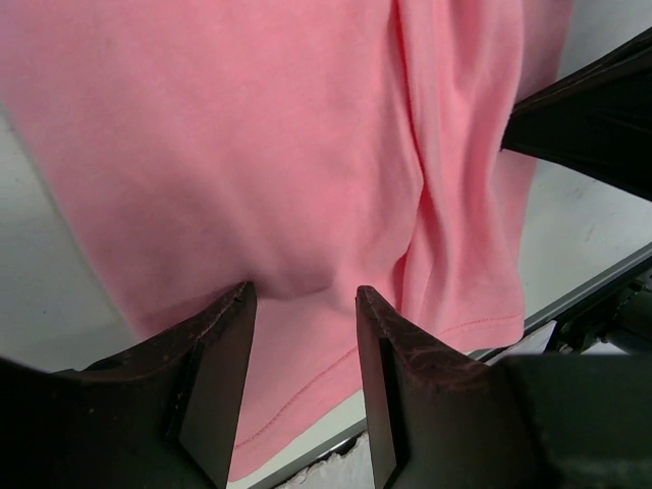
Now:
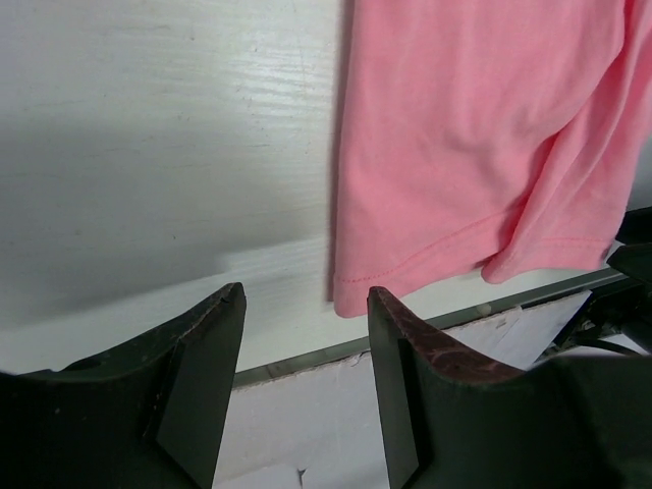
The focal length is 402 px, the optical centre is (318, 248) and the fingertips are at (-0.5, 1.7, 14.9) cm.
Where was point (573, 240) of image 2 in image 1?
[480, 323]
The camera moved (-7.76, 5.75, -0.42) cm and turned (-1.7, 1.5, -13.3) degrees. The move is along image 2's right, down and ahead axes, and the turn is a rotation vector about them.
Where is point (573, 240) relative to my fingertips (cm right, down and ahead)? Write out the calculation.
Match in image 1: (480, 323)
Lens distortion: small
Without the rotation = (480, 323) rotated by (1.7, -1.5, 13.3) degrees = (447, 344)
Parallax in x = 447 − 573 = -126 px
Pixels from centre = 447 − 318 = 129 px
Depth = (focal length × move right − pixels from centre × move ahead) ÷ parallax = (402 × (-7.76) − 129 × (-0.42)) ÷ (-126) = (-3119.52 − (-54.18)) ÷ (-126) = -3065.34 ÷ (-126) = 24.3 cm
Right of the camera ≈ 15.6 cm
Down from the camera ≈ -0.5 cm
From the fingertips = (right, down, depth) − fingertips = (15.6, -0.5, 24.3) − (-0.5, 1.7, 14.9) = (16.1, -2.2, 9.4) cm
Between the fingers? no
